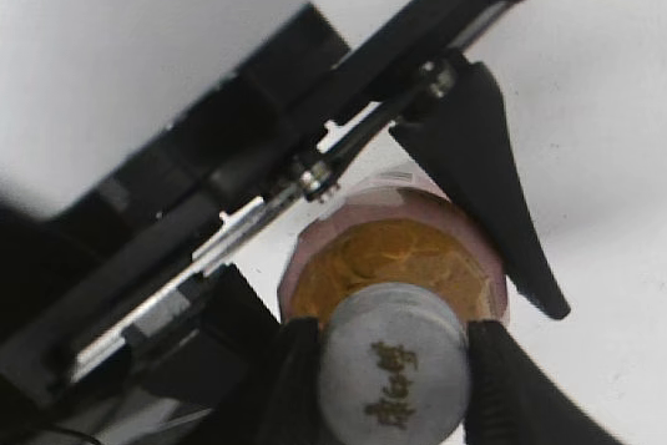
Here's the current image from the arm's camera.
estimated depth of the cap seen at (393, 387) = 10.6 centimeters
